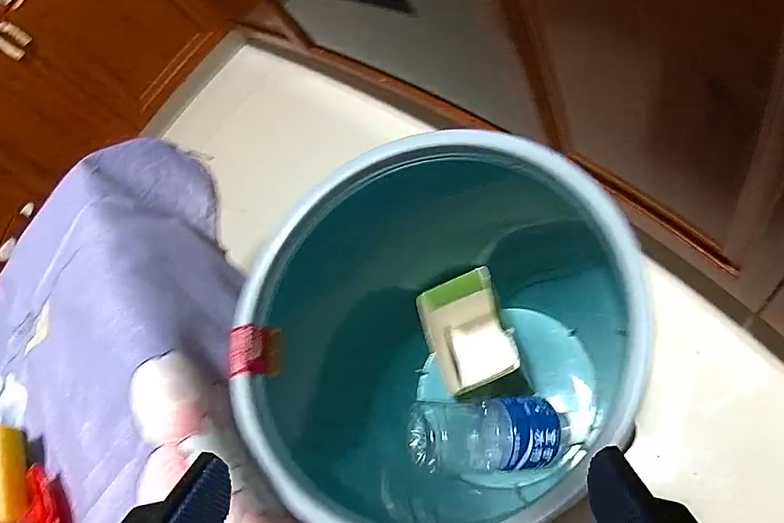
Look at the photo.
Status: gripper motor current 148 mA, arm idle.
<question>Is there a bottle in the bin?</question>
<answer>Yes, there is.</answer>
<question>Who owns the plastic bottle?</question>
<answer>I can't tell from the photo who owns the bottle.</answer>
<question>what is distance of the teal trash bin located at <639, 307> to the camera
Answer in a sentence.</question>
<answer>The distance between the lens and the teal trash bin located at <639, 307> is 19.7 centimetres.</answer>
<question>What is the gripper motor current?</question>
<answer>148 mA</answer>
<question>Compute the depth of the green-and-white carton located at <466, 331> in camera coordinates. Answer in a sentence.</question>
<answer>The green-and-white carton located at <466, 331> sits 38.8 centimetres from the camera.</answer>
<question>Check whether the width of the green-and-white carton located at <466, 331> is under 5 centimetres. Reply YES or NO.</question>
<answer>NO</answer>
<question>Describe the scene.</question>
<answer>A round teal bin stands on a pale floor, holding a clear plastic bottle with a blue label and a small green-and-white carton. Purple fabric with pink details lies to the left, and reddish-brown wooden cabinet doors are in the background.</answer>
